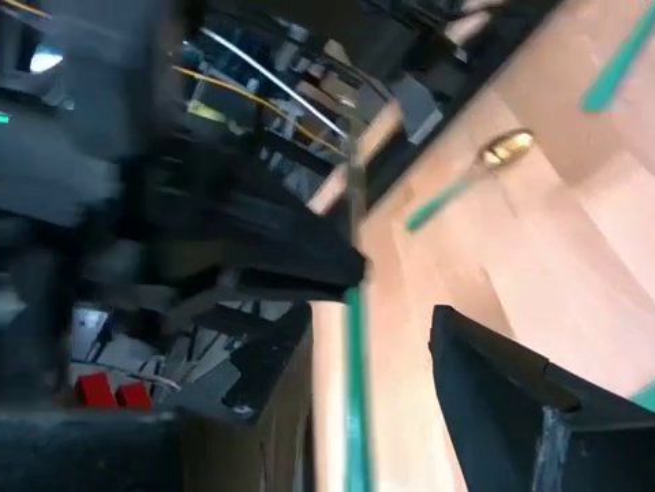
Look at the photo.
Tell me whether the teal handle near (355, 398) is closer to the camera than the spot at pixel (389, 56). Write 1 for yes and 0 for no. 1
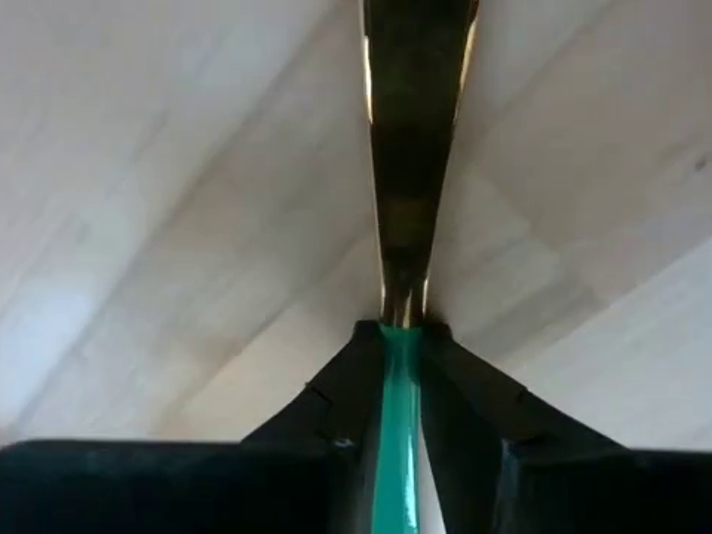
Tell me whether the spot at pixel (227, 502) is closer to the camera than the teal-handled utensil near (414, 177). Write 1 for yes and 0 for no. 1
